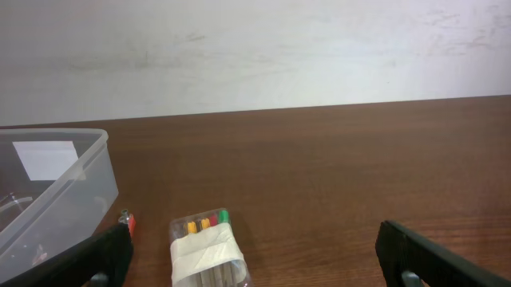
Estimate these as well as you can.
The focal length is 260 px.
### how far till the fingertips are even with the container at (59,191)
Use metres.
Only counting the approach direction, the container at (59,191) is forward of the fingertip plane by 0.128 m.

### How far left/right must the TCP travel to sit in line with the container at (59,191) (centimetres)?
The side offset from the fingertips to the container at (59,191) works out to 18.7 cm to the left.

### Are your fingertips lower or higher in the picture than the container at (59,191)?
The fingertips are lower in the picture.

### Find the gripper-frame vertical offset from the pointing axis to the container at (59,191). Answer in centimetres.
In gripper coordinates, the vertical correction needed to align with the container at (59,191) is 7.6 cm down.

